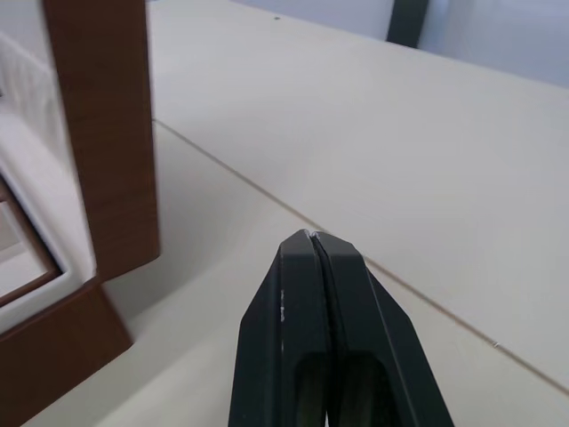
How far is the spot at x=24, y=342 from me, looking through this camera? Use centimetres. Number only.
13.0
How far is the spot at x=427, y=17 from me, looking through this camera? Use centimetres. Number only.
60.9
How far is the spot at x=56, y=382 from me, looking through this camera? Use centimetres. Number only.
14.8
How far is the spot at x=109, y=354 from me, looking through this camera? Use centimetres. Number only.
16.3
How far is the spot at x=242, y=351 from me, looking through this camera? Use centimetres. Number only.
6.2
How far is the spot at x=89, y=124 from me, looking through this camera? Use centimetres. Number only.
10.9
